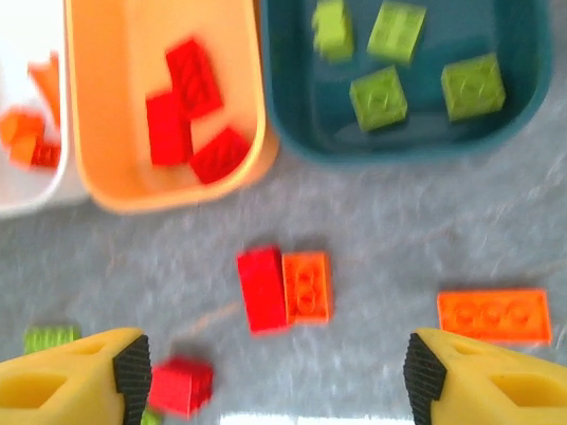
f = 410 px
If a cursor that belongs on the lime square lego at x=376, y=94 sat on the orange brick at x=508, y=316 instead, which way would it be off, right or left?
right
Stitching this image onto the right end of a panorama, would the lime square lego at x=376, y=94 sit nearer the stitch line than the far edge?
no
With columns numbered from the right edge, is the column shift that would bring the studded lime brick at x=473, y=82 to the centre negative or positive?
positive
If the orange brick at x=508, y=316 were pushed sideways toward the image's middle, would it go right or left?
left
